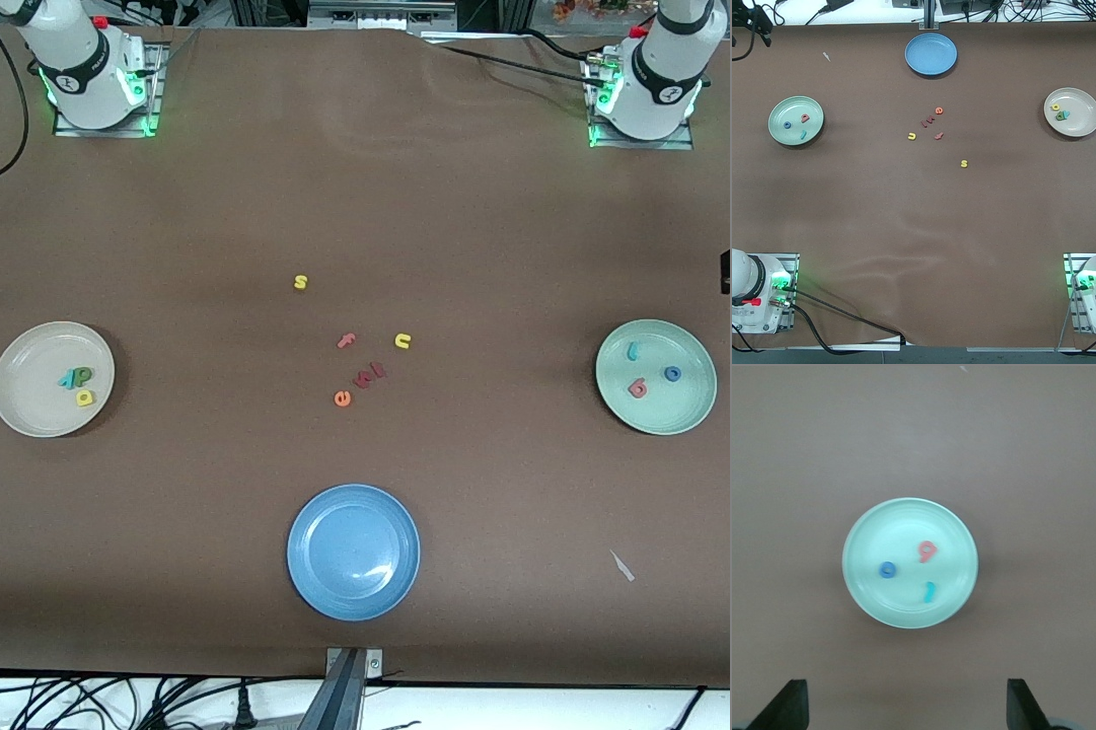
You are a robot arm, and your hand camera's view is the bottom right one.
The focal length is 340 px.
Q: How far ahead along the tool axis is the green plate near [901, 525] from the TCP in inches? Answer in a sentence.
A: That'd be 13.8 inches.
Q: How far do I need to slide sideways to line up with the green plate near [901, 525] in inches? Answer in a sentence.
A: I'd say 1.3 inches left.
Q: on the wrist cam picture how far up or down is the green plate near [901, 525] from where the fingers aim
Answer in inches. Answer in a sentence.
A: Go 3.2 inches up.
